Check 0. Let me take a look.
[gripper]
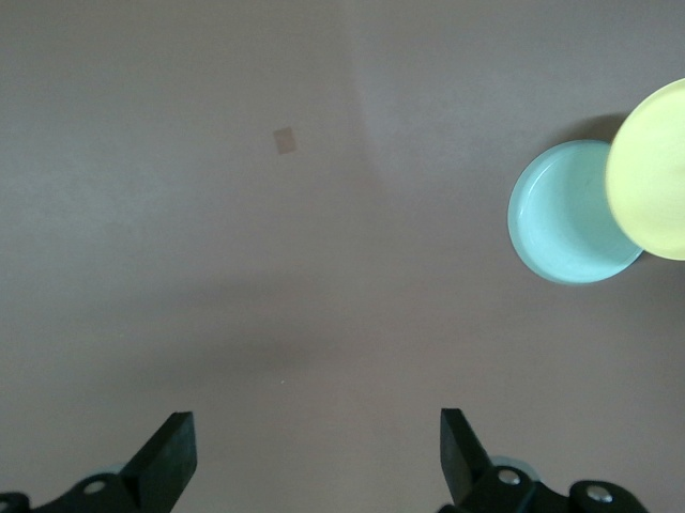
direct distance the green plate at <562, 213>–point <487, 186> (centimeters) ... 9.4
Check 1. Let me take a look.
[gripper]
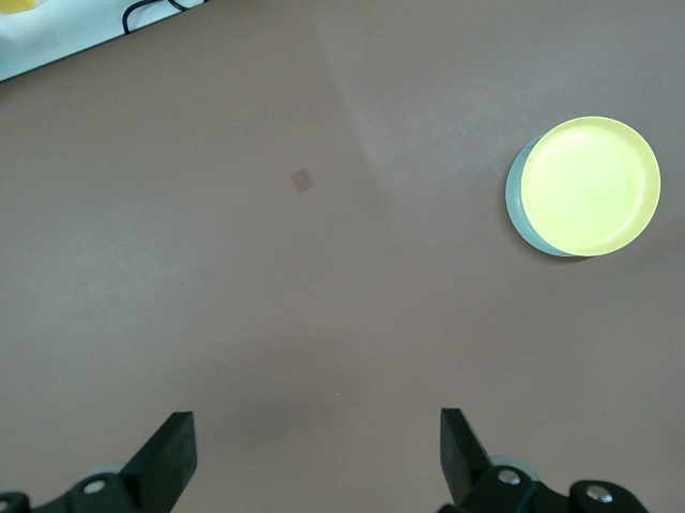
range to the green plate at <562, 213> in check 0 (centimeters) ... 49.7
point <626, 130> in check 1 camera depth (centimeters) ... 53.5
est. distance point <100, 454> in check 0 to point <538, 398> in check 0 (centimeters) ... 61.8
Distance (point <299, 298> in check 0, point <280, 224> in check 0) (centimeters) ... 9.9
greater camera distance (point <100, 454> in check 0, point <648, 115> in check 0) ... point <100, 454> in check 0
